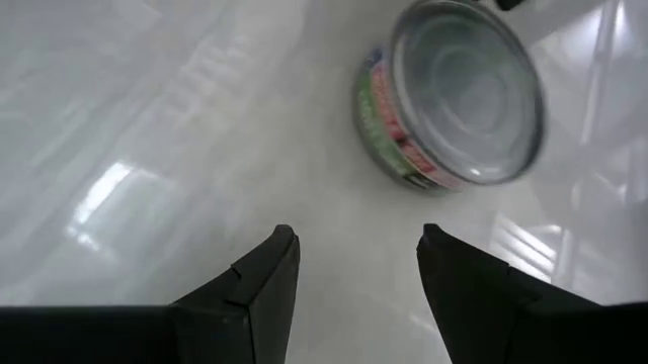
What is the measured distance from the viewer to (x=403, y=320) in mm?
139

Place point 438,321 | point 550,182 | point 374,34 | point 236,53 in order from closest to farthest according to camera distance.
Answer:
point 438,321
point 236,53
point 374,34
point 550,182

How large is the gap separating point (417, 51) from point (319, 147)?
54 mm

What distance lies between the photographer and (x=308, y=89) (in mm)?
141

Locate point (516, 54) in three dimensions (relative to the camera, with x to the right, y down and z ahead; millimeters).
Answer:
(87, -60, 148)

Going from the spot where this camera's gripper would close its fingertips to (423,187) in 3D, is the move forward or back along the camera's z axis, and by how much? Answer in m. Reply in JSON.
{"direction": "forward", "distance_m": 0.037}

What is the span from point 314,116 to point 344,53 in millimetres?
37

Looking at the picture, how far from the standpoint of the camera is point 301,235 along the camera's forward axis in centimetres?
12.8

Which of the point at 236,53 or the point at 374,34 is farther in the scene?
the point at 374,34

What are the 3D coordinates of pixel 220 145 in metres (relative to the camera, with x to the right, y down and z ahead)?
(-0.040, -0.015, 0.122)

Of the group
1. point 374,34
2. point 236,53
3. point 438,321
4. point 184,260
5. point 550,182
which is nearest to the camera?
point 438,321

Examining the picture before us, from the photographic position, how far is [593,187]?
0.211 metres

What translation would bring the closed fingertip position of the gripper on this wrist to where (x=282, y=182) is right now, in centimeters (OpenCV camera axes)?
(-2.7, -2.0, 2.0)

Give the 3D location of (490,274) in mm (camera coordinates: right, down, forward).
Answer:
(35, 19, 69)

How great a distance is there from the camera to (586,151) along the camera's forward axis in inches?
8.48

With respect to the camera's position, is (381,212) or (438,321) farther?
(381,212)

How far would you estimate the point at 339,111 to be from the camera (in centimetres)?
14.5

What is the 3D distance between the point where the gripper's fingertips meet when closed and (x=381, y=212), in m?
0.038

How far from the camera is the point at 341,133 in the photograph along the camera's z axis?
0.144 metres

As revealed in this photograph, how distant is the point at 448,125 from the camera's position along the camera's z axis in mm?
127

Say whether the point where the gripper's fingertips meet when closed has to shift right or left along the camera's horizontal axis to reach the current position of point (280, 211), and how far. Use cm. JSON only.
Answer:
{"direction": "left", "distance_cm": 2.8}

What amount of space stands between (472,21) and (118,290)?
169mm

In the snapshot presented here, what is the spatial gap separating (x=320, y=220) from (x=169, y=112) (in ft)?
0.227

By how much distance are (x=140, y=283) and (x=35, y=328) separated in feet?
0.249

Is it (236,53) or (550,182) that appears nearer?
(236,53)

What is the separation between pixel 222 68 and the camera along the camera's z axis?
0.128m

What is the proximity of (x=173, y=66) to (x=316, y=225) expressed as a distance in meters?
0.081
